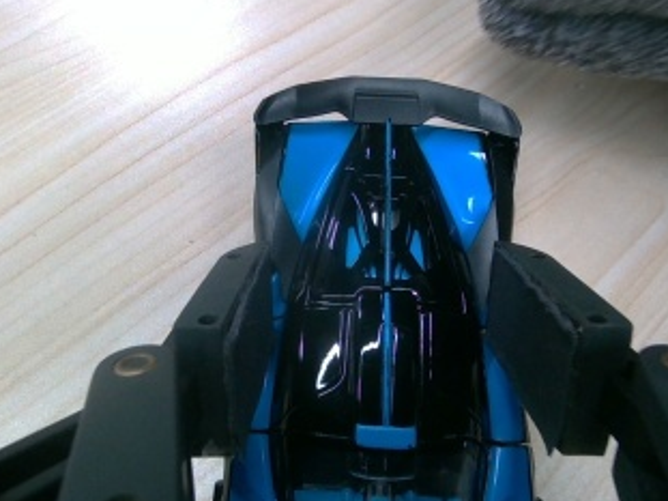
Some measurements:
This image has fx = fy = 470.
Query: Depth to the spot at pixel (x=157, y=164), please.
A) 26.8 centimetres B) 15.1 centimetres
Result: B)
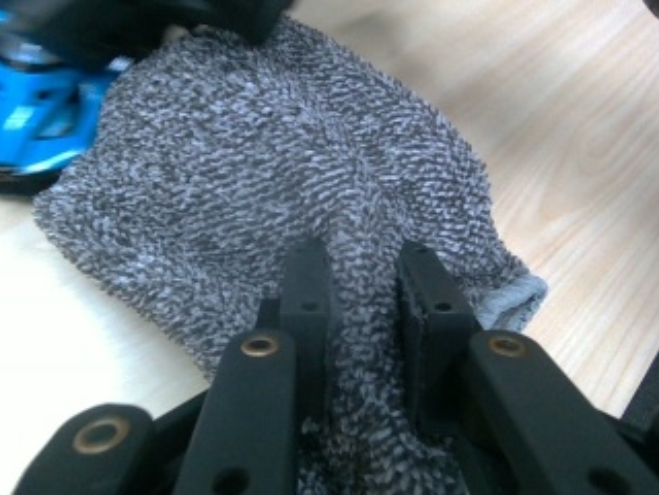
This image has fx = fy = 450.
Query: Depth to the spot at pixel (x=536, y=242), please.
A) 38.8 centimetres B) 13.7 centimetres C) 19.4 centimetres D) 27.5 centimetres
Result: C)
